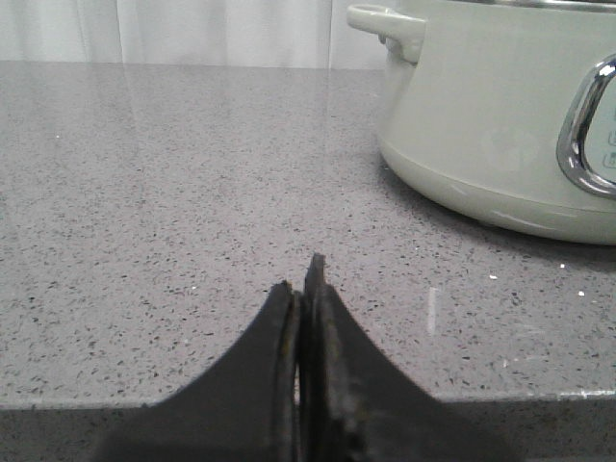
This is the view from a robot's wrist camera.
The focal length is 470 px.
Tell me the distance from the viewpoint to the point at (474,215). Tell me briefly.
0.288 m or so.
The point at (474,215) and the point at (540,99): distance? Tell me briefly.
I'd say 0.078 m.
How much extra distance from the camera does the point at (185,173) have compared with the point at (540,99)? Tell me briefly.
I'd say 0.131 m.
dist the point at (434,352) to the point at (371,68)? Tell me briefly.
Roughly 0.625 m in a straight line.
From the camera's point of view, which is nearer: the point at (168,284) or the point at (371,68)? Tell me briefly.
Closer: the point at (168,284)
